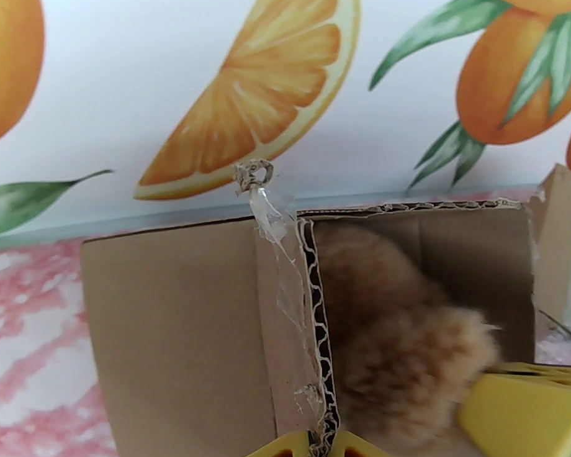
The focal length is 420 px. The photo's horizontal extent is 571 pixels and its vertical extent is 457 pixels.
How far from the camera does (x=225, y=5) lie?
1.053 ft

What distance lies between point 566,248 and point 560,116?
0.319 metres

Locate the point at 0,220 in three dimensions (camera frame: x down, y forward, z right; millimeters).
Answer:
(-14, 439, -368)

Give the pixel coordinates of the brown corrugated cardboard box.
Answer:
(179, 326)

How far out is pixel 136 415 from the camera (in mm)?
150

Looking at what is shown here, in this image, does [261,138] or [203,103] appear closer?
[203,103]

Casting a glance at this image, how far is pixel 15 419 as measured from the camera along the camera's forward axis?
320mm

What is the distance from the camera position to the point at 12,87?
1.034ft

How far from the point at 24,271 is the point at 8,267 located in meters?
0.026

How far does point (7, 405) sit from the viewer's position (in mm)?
326

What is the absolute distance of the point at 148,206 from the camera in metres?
0.498

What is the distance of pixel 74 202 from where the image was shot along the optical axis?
459 millimetres

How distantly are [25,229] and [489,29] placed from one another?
0.610m

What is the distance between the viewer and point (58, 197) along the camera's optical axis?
1.458 feet

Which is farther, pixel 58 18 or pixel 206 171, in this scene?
pixel 206 171

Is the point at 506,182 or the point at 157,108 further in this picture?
the point at 506,182

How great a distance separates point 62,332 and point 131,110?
241 mm

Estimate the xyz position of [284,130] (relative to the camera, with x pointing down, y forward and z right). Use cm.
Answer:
(-10.9, 46.0, -0.2)
